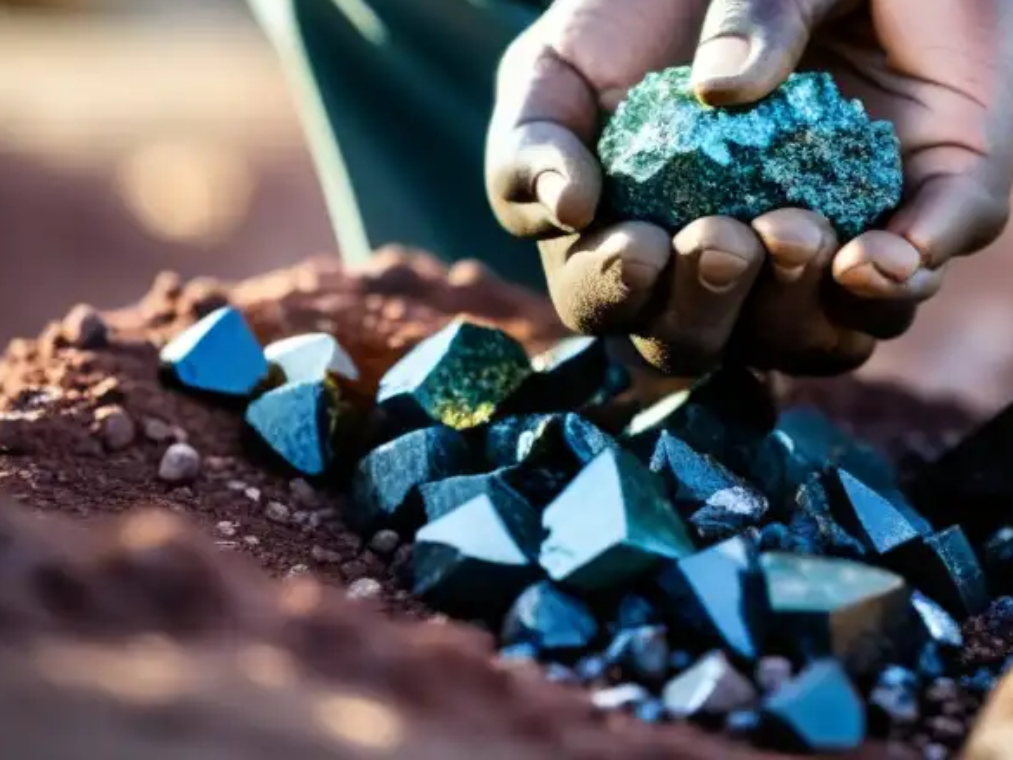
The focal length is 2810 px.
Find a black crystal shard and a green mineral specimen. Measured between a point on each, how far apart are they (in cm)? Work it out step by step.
Black crystal shard: pixel (1008, 468), depth ≈ 73.4 cm
Green mineral specimen: pixel (747, 156), depth ≈ 68.4 cm
Offset across the image ≈ 10.7 cm
Depth offset = 73.4 - 68.4 = 5.0 cm
Total distance = √(offset across the image² + depth offset²) = √(10.7² + 5.0²) = 11.8 cm
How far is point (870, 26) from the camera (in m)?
0.728
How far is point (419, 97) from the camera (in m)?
0.975
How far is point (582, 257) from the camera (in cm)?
68.1
